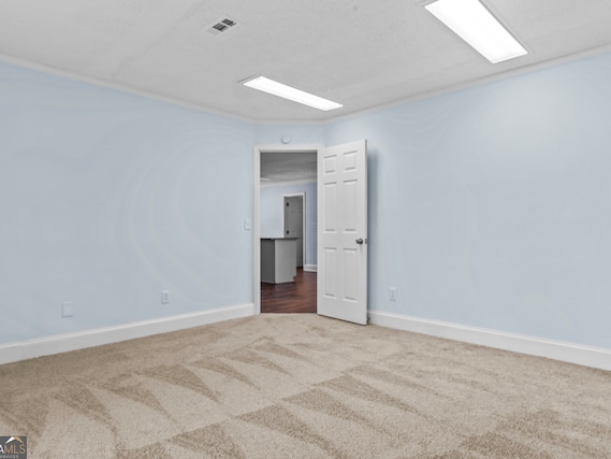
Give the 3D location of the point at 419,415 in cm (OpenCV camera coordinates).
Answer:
(64, 105, 223)

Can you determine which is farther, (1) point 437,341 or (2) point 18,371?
(1) point 437,341

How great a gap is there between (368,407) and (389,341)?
1.53 metres

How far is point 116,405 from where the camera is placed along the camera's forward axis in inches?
92.4

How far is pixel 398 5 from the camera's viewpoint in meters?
2.48

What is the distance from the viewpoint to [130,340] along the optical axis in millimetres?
3825

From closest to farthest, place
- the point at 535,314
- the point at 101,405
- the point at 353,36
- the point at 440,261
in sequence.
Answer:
the point at 101,405 < the point at 353,36 < the point at 535,314 < the point at 440,261

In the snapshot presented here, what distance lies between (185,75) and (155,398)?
2.72 m

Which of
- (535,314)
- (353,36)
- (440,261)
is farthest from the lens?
(440,261)

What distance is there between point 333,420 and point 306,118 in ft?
12.2

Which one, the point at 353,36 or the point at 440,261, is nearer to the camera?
the point at 353,36

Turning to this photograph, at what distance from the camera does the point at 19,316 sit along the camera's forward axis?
3208 millimetres

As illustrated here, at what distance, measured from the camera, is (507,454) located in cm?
186

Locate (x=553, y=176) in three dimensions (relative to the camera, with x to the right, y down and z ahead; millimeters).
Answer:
(2056, -436, 3292)

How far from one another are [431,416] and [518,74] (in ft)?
9.69

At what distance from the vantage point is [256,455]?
6.00 ft

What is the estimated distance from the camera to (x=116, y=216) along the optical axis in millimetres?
3820

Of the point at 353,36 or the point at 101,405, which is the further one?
the point at 353,36

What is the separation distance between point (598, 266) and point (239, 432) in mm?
2914

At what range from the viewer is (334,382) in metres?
2.73

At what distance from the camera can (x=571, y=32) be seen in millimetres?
2835

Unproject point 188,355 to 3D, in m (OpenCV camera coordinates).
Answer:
(-1.00, 1.07, 3.35)

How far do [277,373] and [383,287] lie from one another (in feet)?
6.43
